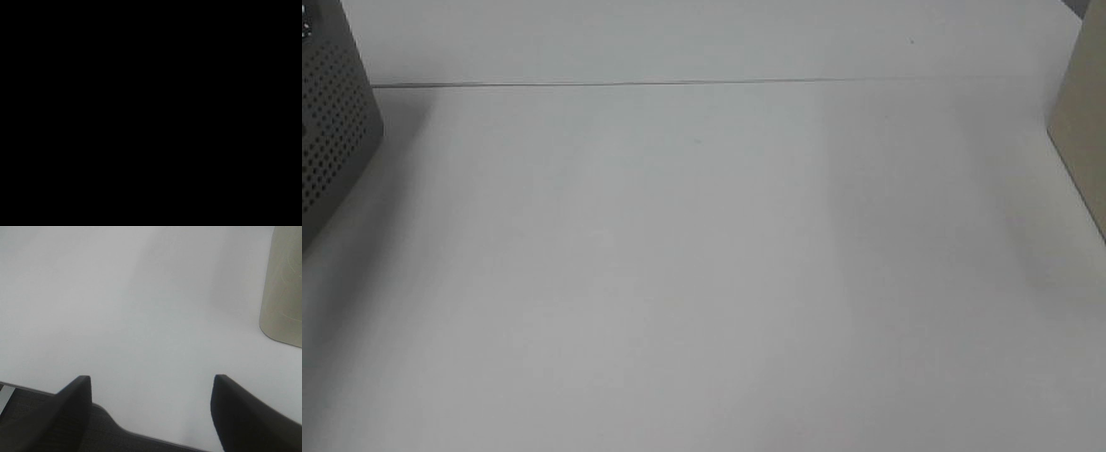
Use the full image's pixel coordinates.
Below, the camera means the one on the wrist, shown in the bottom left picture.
In end-effector terms, how much left/right and up/down until the tool tip points at the beige rounded container at x=285, y=288?
Answer: 0.169 m to the right, 0.017 m up
How far is the beige rounded container at x=285, y=288 in front of your fingers, counting only the direction they point?
Answer: Approximately 0.187 m
